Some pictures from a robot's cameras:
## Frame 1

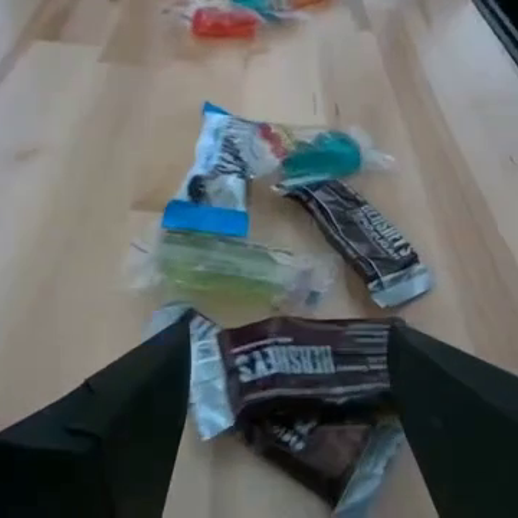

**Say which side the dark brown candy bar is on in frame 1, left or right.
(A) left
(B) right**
(B)

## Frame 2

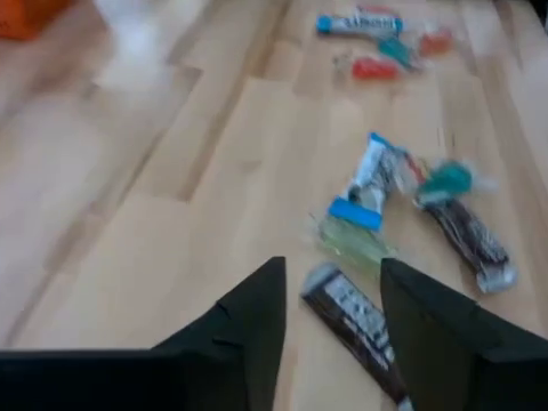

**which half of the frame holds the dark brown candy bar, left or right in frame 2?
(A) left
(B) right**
(B)

